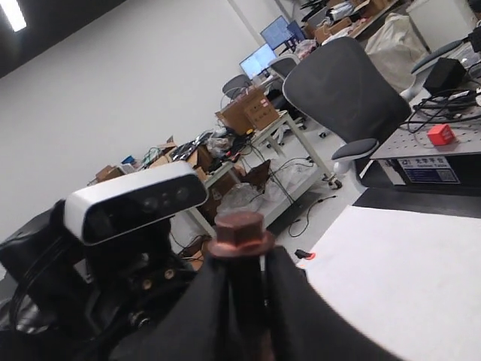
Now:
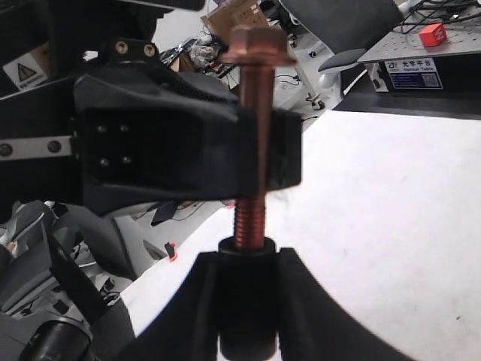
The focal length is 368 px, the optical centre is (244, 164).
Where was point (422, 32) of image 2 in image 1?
[429, 133]
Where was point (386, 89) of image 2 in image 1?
[403, 182]
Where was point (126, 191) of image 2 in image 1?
moved
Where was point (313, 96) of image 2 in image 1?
[329, 176]
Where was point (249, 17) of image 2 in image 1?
[259, 111]
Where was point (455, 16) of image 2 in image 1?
[459, 114]
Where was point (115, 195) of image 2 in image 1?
moved
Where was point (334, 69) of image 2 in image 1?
[348, 158]
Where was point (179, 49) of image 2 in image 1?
[197, 142]
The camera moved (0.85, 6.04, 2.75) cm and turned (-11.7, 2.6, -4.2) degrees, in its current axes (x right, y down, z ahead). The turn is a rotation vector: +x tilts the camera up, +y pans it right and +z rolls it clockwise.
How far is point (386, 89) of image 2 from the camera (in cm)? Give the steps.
Match in image 1: (403, 182)
Lens distortion: small
With the camera's turn undone = (403, 182) rotated by (11.7, -2.6, 4.2) degrees = (386, 118)
Shift in y = 118 - 89 = 29 px
Pixels from centre = 118 - 164 = -46 px
Depth = (focal length * move down - pixels from centre * move ahead) / shift = (368 * 6.04 - (-46) * 2.75) / 29 = (2222.72 - (-126.5)) / 29 = 2349.22 / 29 = 81.0 cm
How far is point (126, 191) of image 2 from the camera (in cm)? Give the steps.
Match in image 1: it moved, so can't triangulate
Estimated depth ~ 12.8 cm
